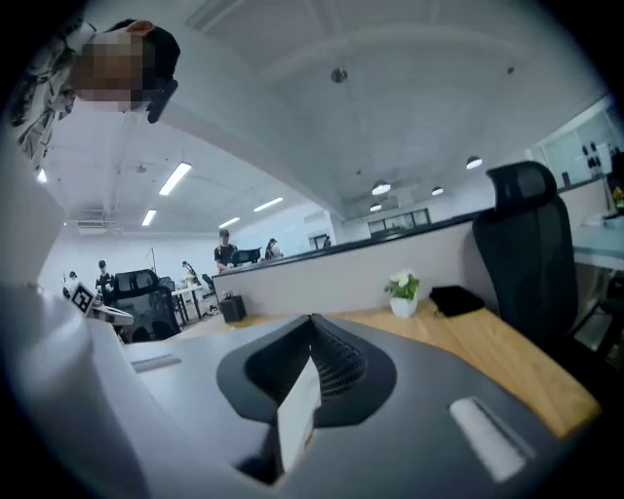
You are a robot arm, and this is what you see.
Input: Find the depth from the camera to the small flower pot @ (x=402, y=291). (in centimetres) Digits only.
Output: 37.7
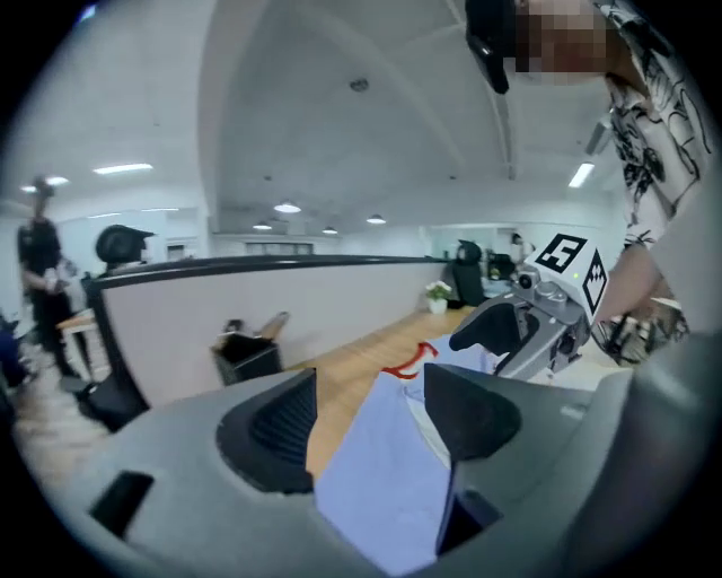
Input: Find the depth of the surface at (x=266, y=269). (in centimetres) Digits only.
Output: 32.1
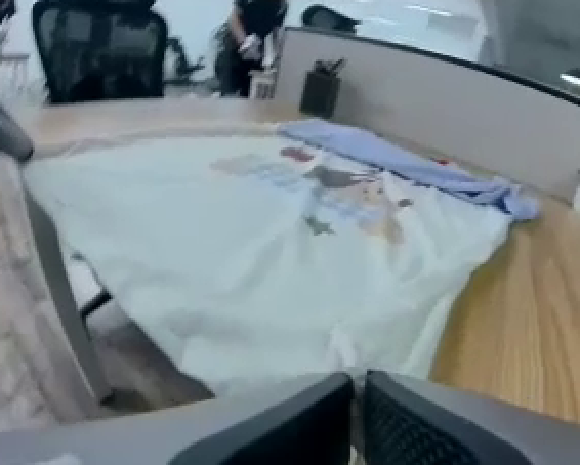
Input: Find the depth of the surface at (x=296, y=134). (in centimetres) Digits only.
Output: 55.0
